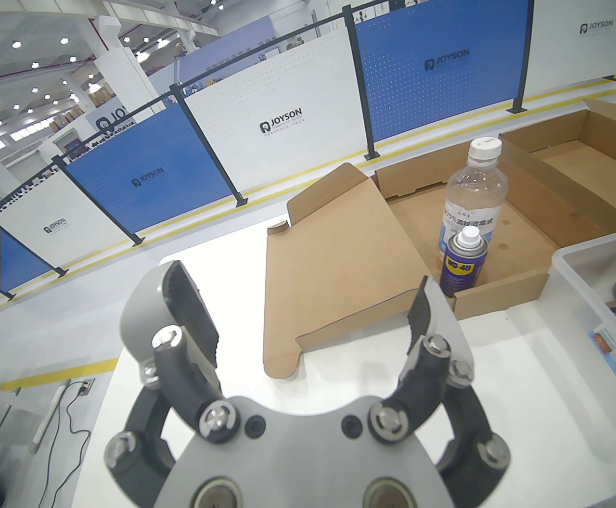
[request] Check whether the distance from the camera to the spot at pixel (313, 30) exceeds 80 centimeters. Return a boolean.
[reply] true
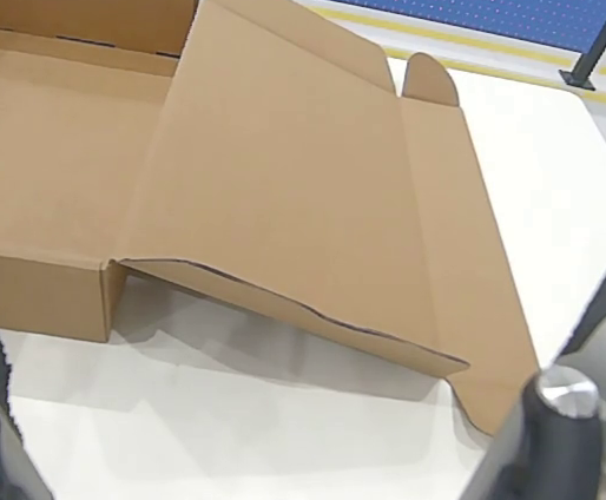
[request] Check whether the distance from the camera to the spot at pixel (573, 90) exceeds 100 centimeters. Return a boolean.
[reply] true
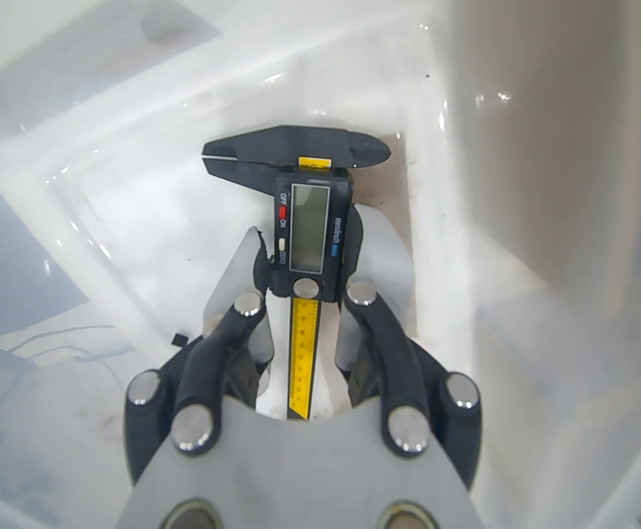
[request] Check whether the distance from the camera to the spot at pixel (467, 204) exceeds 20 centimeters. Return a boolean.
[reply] false
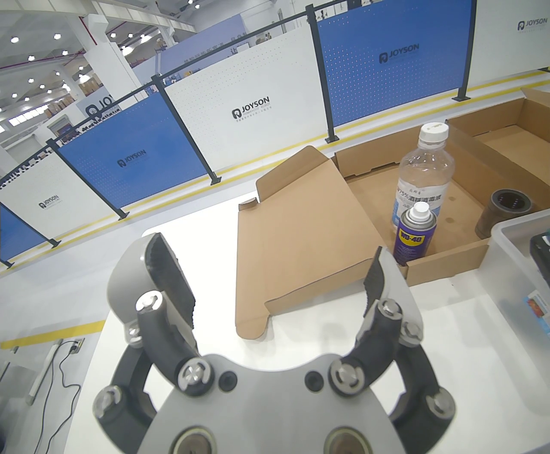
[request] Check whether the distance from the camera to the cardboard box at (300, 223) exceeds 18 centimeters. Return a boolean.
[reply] true
